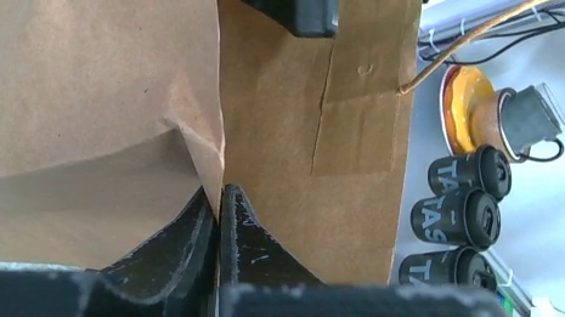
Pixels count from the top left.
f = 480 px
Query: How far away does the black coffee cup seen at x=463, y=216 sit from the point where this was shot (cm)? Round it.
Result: 65 cm
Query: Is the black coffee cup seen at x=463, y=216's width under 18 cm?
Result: Yep
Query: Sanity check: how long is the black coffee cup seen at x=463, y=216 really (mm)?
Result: 119 mm
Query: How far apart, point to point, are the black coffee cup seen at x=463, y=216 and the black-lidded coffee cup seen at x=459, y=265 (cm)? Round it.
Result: 7 cm
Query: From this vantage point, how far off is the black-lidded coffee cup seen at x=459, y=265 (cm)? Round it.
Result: 61 cm
